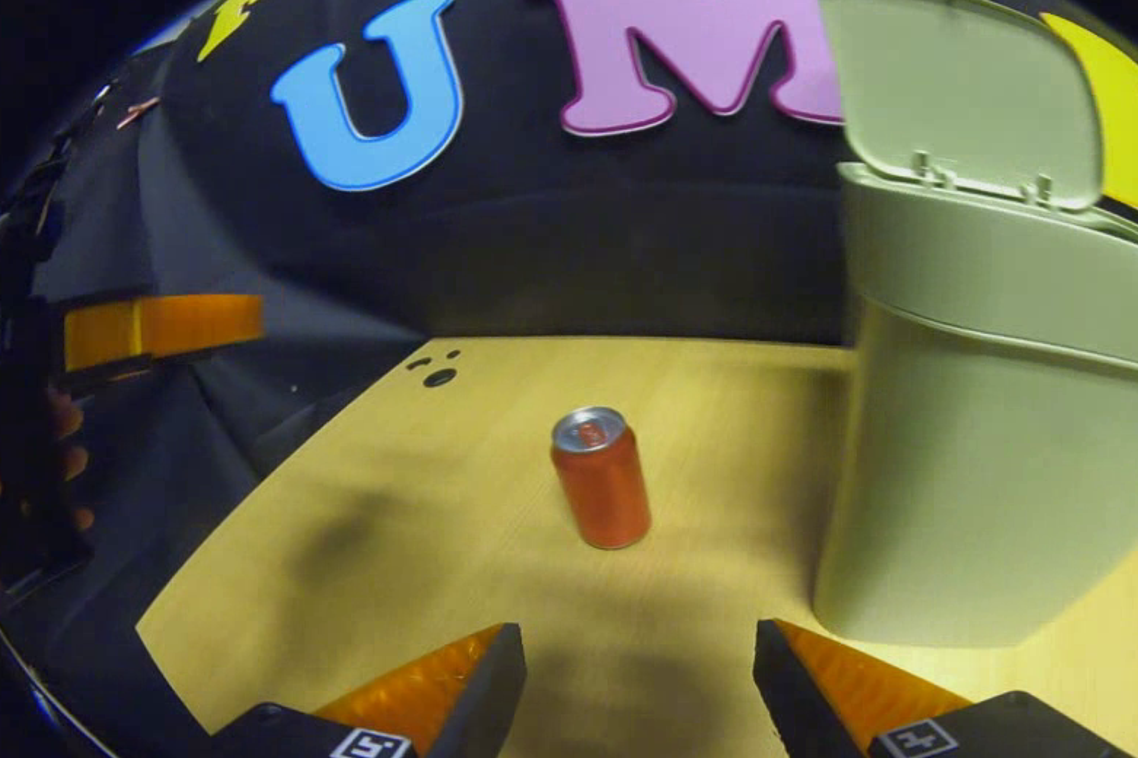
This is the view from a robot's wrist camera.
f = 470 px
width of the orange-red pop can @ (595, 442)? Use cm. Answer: I'd say 5.4 centimetres.
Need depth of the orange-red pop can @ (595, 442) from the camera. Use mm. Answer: 306 millimetres, roughly.
